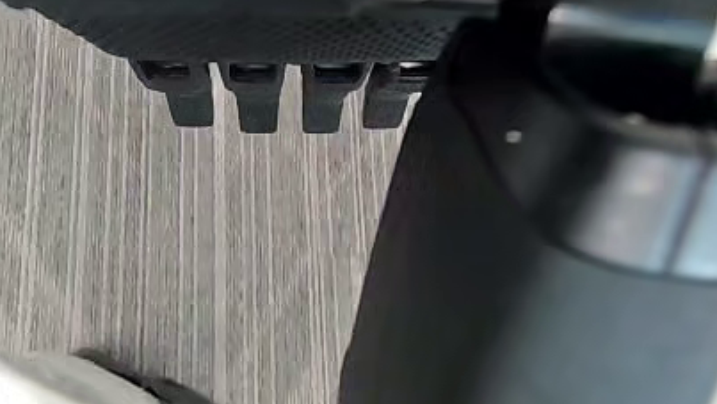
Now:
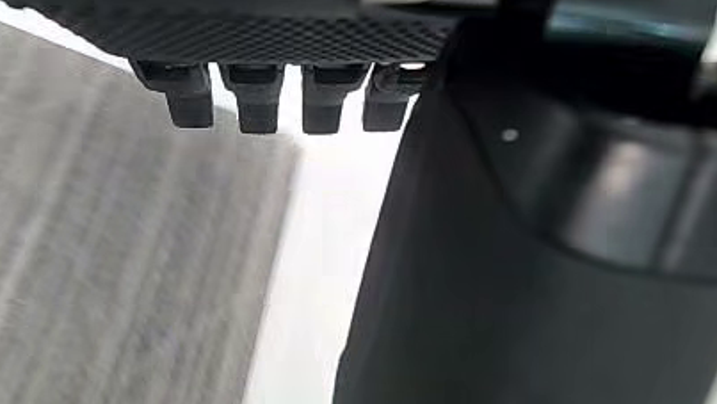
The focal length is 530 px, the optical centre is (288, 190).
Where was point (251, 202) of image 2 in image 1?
hidden
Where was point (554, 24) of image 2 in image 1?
on the gripper
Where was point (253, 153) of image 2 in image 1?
out of view
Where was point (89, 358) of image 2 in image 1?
[294, 181]
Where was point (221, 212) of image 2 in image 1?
hidden
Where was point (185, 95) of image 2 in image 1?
on the gripper
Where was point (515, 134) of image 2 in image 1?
on the gripper
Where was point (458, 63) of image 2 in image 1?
on the gripper
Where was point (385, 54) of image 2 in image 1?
on the gripper
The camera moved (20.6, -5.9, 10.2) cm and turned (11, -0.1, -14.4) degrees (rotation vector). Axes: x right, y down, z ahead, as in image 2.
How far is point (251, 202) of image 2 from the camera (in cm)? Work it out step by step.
In image 1: hidden, so can't triangulate
Depth ≈ 68.2 cm
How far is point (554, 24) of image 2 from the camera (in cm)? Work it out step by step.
In image 1: it moves with the camera, so can't triangulate
Depth ≈ 4.9 cm
